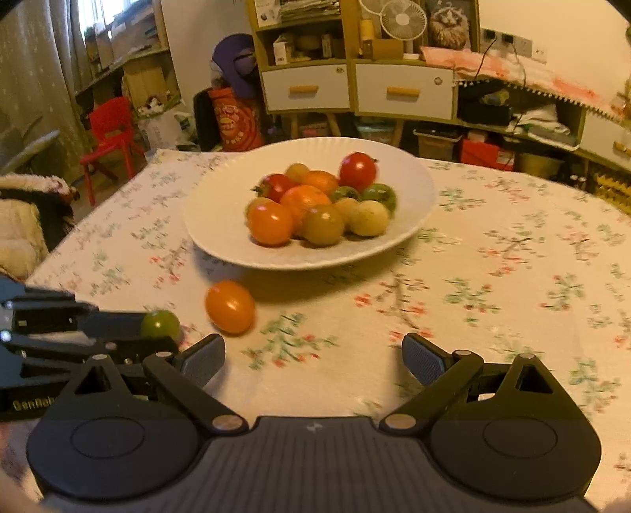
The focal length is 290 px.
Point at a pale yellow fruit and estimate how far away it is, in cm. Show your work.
Location: (371, 218)
Opposite edges: (350, 218), (389, 218)
Apparent span = 389 - 350 = 39 px
Real span ≈ 2.6 cm
Depth = focal length × real span / apparent span = 290 × 2.6 / 39 = 19.3 cm
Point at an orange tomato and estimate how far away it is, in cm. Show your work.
Location: (231, 309)
Opposite edges: (212, 321), (249, 292)
Apparent span = √((249 - 212)² + (321 - 292)²) = 47 px
Real span ≈ 3.0 cm
Depth = focal length × real span / apparent span = 290 × 3.0 / 47 = 18.5 cm
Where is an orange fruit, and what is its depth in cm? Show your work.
Location: (270, 221)
Opposite edges: (270, 201), (270, 246)
Apparent span = 246 - 201 = 45 px
Real span ≈ 3.2 cm
Depth = focal length × real span / apparent span = 290 × 3.2 / 45 = 20.6 cm
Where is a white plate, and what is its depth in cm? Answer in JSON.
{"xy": [215, 207], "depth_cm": 24.6}
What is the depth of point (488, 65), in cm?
71.0
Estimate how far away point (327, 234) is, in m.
0.193
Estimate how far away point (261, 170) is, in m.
0.295
